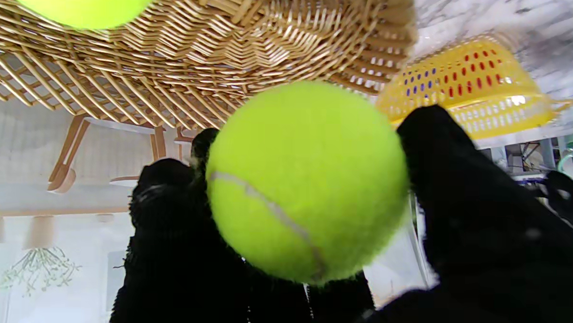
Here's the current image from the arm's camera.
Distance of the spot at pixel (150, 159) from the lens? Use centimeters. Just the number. 52.9
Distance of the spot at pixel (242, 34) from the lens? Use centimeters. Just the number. 20.6
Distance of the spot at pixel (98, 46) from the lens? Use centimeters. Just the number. 19.8
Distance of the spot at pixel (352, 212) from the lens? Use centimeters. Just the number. 7.2
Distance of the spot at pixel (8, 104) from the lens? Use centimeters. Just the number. 40.4
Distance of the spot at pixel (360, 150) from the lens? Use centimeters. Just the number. 7.1
